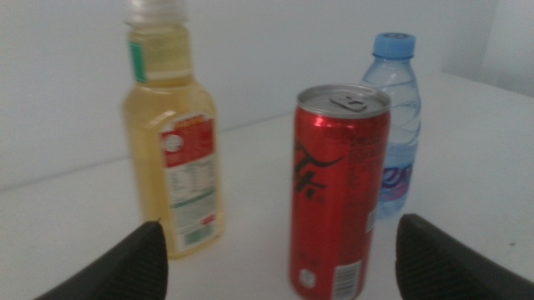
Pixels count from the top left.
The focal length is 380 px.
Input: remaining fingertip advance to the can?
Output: 3.6 inches
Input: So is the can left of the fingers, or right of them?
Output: right
